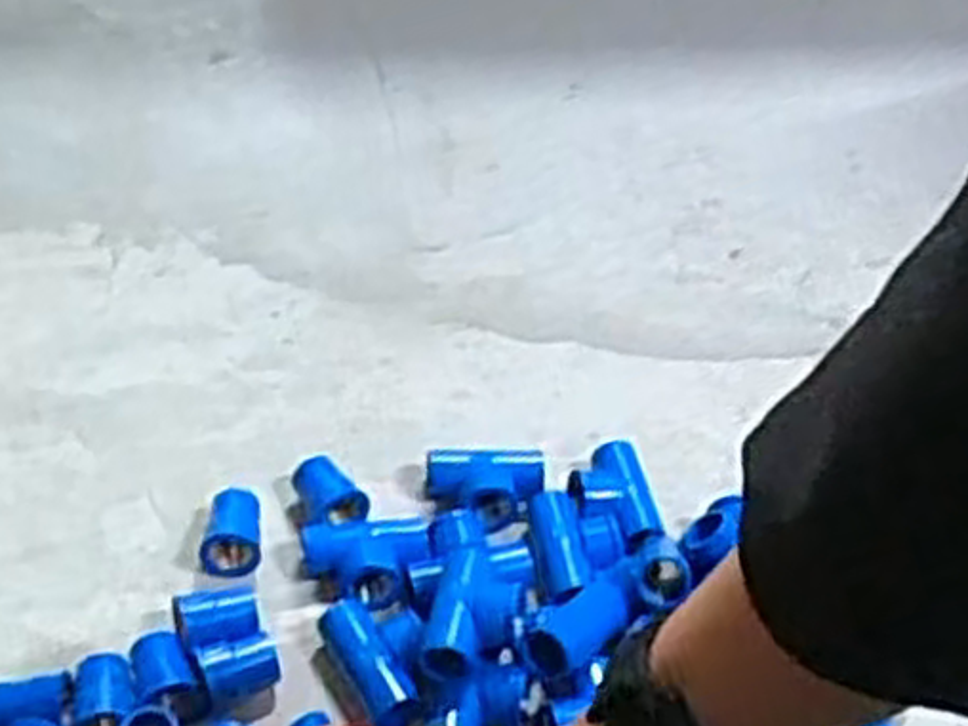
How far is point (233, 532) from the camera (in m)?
0.708
